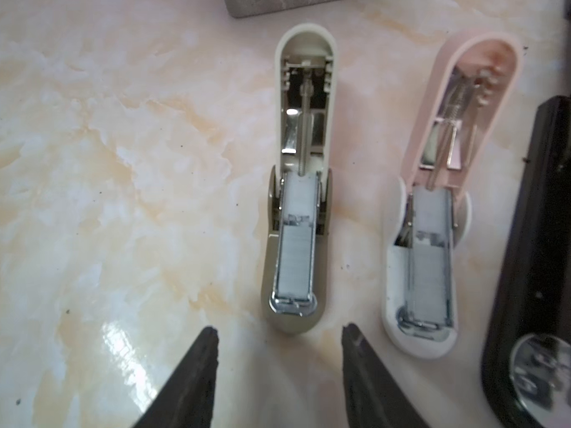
**Question:** Splitting the photo into two halves along a vertical line through the gripper, is the pink stapler at (427, 242) found in the right or left part?
**Answer:** right

**Question:** If the camera panned right, would the pink stapler at (427, 242)'s distance from the centre of the view grow?
**Answer:** no

